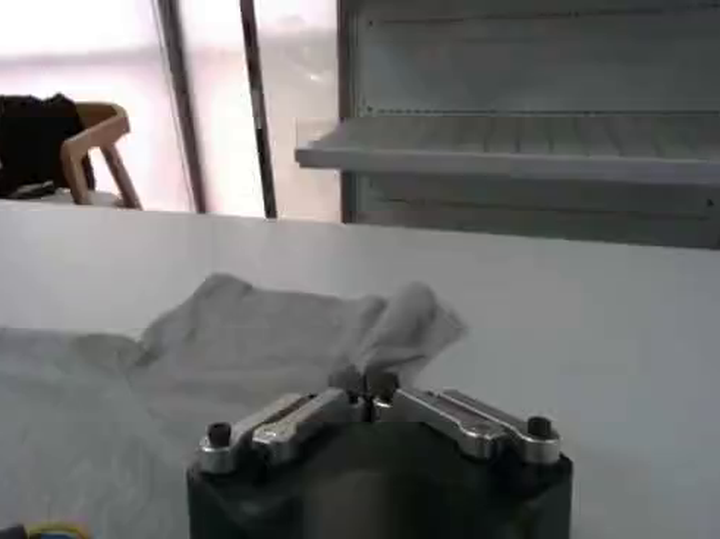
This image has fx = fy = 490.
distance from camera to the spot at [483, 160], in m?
About 0.866 meters
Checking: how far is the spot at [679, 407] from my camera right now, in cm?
About 20.4 centimeters
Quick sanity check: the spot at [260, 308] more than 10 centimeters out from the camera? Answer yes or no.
Yes
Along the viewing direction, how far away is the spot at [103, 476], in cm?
About 18.0 centimeters
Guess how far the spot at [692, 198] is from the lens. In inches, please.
About 43.6 inches
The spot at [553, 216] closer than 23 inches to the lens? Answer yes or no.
No
